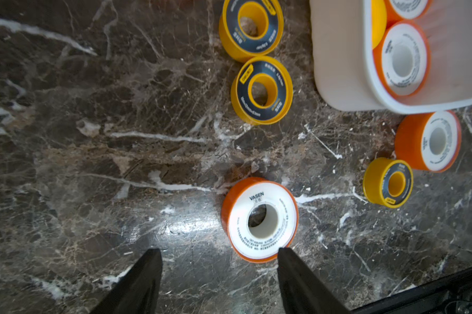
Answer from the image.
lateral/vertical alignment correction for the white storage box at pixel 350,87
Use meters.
0.111 m to the right and 0.070 m up should do it.

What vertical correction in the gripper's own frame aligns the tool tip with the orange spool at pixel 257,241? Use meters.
The gripper's vertical error to the orange spool at pixel 257,241, expressed in its own frame, is 0.051 m down.

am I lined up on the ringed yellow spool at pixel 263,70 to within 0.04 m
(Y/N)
N.

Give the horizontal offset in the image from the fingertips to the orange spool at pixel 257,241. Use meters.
About 0.036 m to the right.

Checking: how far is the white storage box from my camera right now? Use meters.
The depth is 0.148 m.

